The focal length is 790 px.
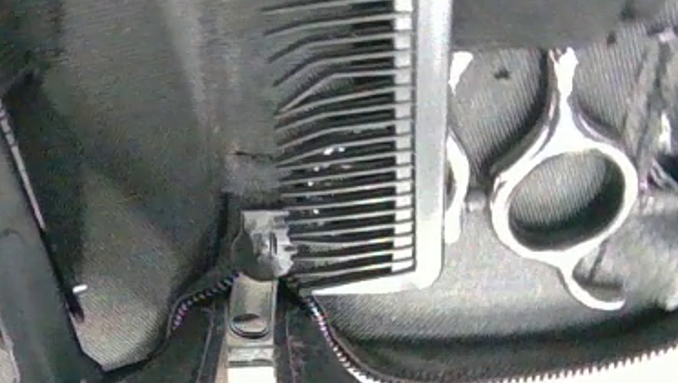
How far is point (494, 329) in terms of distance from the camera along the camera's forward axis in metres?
0.168

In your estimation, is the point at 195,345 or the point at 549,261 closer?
the point at 195,345

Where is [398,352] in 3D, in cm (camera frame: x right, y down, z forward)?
(1.2, 3.4, 16.6)

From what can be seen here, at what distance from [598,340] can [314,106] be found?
93mm

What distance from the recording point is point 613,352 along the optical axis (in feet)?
0.571

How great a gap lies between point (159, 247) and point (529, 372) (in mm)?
86

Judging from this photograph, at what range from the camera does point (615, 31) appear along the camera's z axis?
12.5 centimetres

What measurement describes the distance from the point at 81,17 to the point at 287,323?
5.6 cm

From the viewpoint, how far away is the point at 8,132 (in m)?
0.109

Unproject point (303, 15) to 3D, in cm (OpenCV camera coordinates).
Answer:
(-0.5, -2.4, 11.1)

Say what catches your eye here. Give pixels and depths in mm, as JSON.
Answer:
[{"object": "comb", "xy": [363, 51], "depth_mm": 113}, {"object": "scissors", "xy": [562, 190], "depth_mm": 144}, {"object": "slim black clip", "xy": [6, 234], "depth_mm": 116}]

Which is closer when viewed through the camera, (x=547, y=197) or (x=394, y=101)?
(x=394, y=101)

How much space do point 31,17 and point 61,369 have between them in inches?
2.31

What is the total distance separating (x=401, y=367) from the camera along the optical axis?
0.545 ft

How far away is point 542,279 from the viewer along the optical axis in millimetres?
160

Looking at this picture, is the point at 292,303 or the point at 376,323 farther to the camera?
the point at 376,323

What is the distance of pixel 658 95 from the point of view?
0.135m

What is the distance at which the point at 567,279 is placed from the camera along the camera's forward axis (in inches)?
6.12
